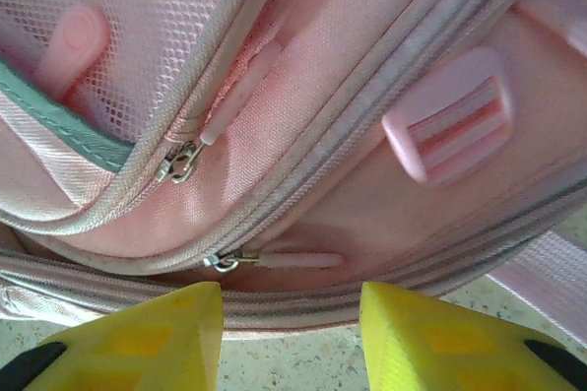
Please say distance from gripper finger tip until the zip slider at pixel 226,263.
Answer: ~3.3cm
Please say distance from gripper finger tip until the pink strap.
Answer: ~9.5cm
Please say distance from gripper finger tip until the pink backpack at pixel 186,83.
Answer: ~5.7cm
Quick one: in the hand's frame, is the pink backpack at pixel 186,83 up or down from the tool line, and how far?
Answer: up: 4.9cm
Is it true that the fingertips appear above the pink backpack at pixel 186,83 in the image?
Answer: no
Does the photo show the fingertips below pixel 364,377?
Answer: no
